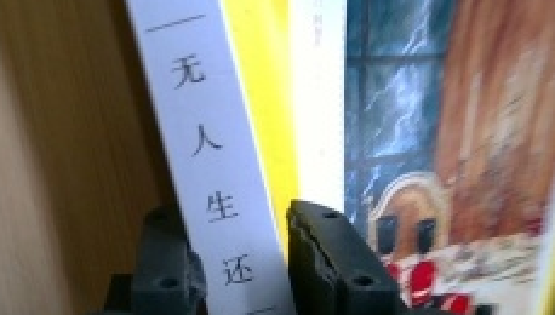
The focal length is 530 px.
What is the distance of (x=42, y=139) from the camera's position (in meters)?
0.119

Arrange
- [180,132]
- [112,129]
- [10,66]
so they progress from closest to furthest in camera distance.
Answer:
[180,132], [10,66], [112,129]

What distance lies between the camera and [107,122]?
0.141 metres

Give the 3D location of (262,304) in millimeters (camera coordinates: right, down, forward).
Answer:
(-2, 24, 85)

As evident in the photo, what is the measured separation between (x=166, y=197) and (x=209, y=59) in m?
0.071

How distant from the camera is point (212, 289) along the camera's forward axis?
0.274 feet

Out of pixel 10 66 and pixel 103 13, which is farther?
pixel 103 13

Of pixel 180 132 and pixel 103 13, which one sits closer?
pixel 180 132

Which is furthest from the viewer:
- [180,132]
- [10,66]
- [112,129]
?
[112,129]

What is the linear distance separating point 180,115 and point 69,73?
0.216ft

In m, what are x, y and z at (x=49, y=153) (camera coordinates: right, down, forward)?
(-0.054, -0.001, 0.120)

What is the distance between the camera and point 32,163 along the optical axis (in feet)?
0.374

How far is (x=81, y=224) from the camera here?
121mm

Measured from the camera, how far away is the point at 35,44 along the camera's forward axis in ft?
0.419

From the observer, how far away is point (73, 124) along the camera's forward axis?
0.426 ft

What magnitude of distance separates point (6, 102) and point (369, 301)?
91mm

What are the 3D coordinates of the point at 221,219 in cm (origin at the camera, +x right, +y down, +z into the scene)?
(-0.9, 1.0, 8.5)

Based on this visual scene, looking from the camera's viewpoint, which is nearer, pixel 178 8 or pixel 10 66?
pixel 178 8

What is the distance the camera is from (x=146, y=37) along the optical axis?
8.3 centimetres

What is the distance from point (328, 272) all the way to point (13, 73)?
89mm

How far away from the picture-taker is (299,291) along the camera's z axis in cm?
8.7

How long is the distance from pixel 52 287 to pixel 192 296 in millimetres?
51
